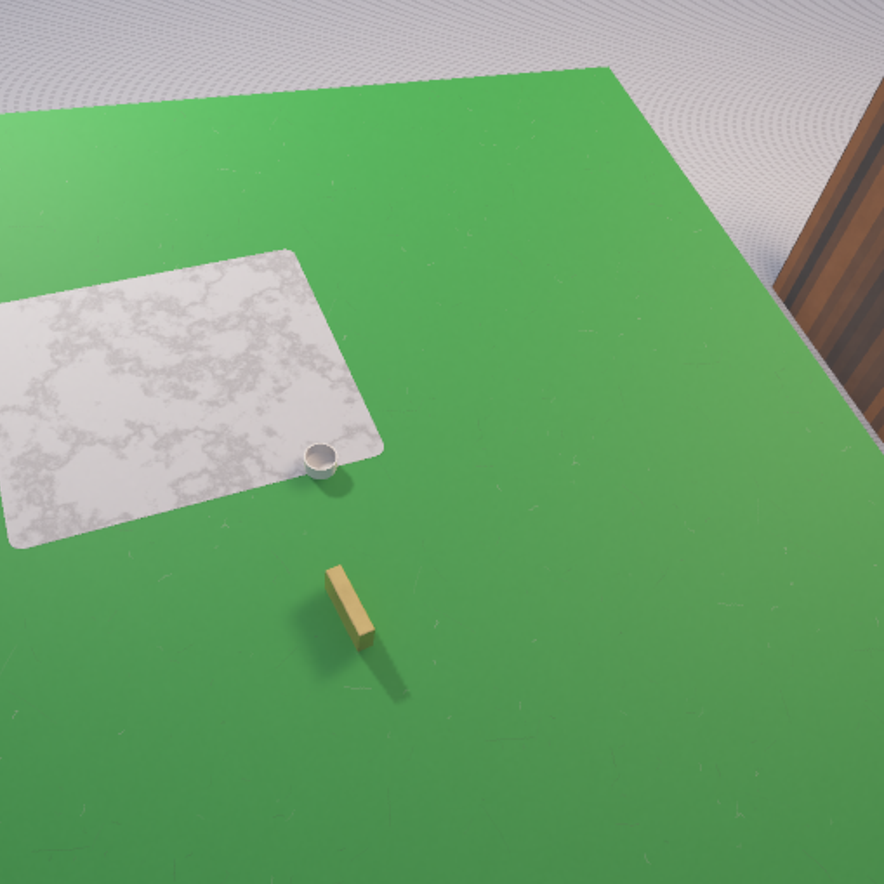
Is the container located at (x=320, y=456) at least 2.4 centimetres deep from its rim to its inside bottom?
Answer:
No.
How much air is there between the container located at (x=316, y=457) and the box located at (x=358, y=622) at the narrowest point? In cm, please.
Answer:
10.7 centimetres.
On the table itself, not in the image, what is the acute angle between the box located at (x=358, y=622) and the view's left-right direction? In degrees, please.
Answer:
61°.
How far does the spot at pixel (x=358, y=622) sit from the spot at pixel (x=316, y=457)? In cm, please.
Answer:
18.8 centimetres.
